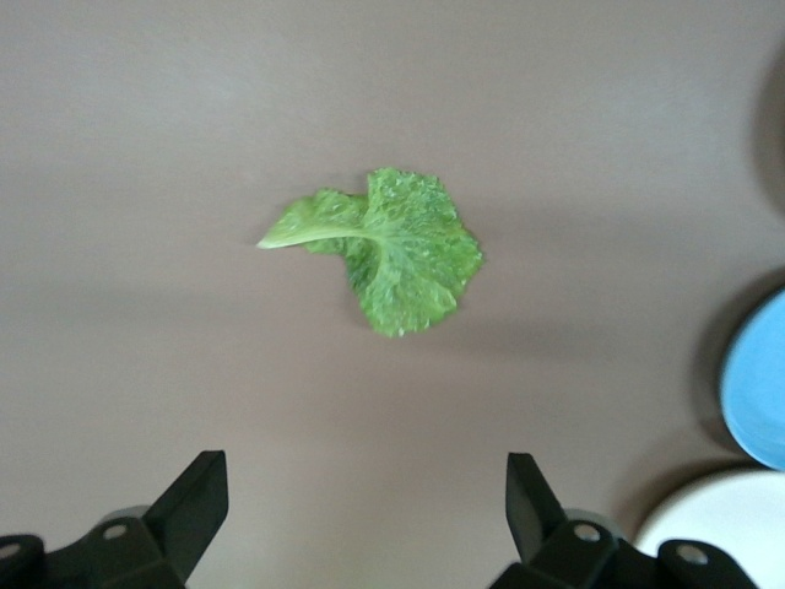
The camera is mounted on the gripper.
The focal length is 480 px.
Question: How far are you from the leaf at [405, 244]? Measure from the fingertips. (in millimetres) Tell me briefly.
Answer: From the end effector fingertips to the leaf at [405, 244] it is 238 mm.

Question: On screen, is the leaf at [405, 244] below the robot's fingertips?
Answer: No.

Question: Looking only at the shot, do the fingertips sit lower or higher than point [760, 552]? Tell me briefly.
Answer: In the shot, the fingertips appear higher than point [760, 552].

